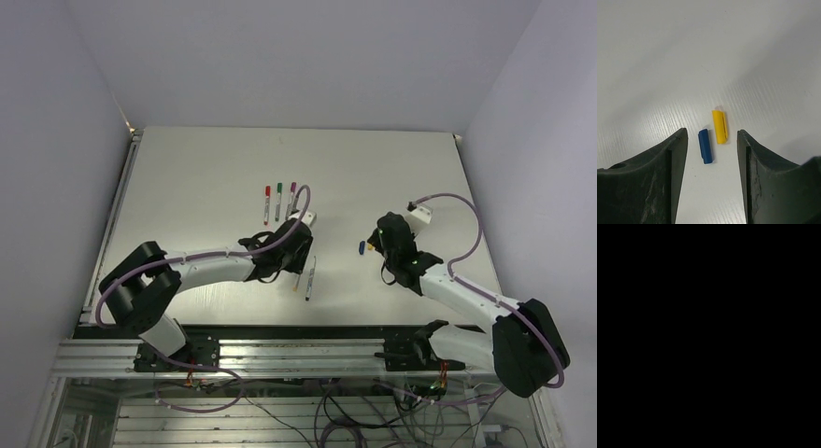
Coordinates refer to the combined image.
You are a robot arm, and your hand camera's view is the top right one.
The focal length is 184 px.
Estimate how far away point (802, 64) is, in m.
0.208
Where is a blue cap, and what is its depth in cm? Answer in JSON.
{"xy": [705, 146], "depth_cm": 22.5}
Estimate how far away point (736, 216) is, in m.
0.213
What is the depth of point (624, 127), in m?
0.277
